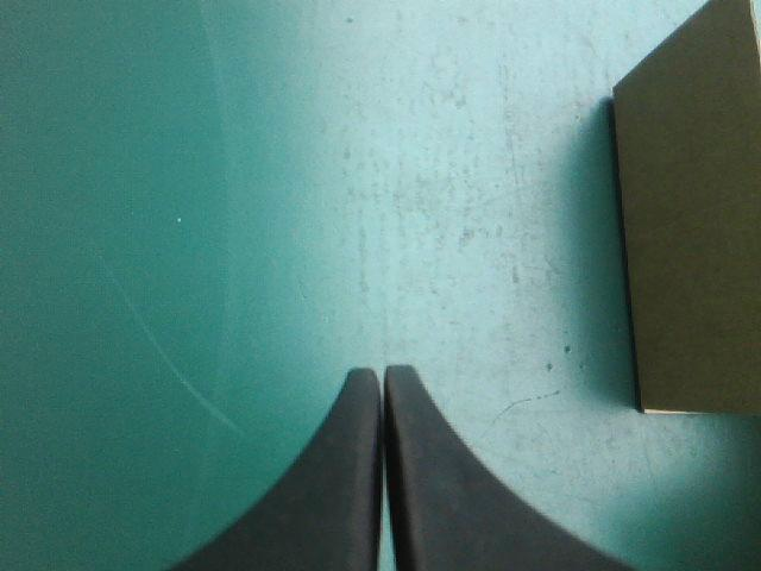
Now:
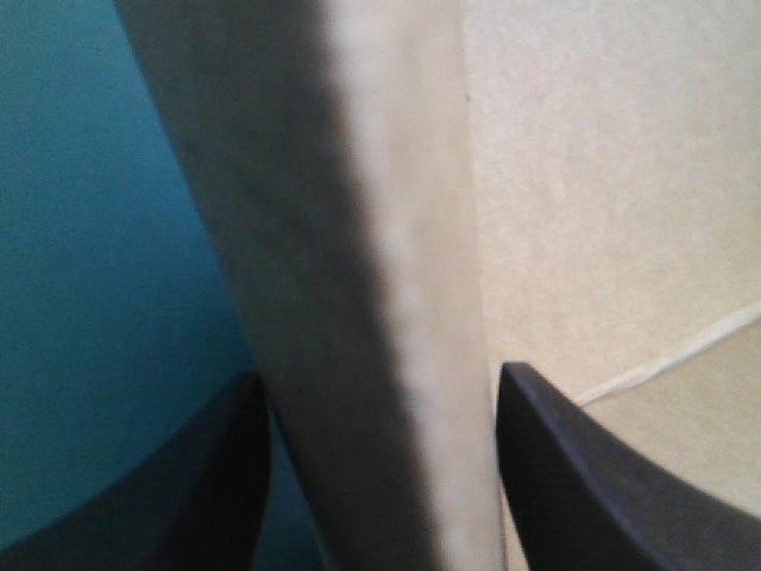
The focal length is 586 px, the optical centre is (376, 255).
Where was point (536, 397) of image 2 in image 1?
on the gripper
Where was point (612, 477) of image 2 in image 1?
on the gripper
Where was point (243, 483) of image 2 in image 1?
on the gripper
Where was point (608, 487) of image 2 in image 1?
on the gripper
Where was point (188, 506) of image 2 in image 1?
on the gripper
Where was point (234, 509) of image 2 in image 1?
on the gripper
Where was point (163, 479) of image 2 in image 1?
on the gripper
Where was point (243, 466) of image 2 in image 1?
on the gripper
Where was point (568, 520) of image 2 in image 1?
on the gripper
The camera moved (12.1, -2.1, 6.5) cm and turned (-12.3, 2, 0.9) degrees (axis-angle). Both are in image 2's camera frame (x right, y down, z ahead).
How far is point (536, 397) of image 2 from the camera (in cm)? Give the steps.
In image 1: it moves with the camera, so can't triangulate
Depth by eye: about 9.9 cm
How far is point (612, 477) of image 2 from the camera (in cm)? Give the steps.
In image 1: it moves with the camera, so can't triangulate
Depth by eye: about 7.6 cm
